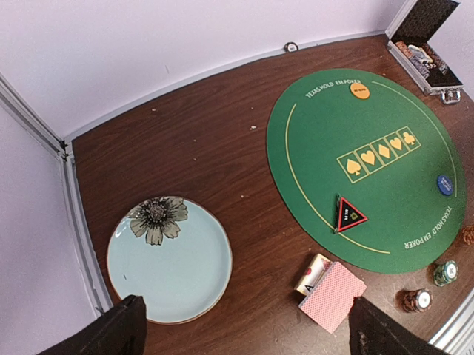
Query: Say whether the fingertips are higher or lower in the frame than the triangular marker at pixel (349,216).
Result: lower
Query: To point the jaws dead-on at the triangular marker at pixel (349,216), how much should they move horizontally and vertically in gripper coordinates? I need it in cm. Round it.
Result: 17 right and 12 down
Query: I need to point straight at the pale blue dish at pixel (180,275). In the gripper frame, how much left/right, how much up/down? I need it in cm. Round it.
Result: 10 left and 18 down
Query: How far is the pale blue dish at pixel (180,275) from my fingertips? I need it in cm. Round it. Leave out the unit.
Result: 29
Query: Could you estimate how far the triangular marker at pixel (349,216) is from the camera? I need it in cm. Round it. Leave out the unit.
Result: 39
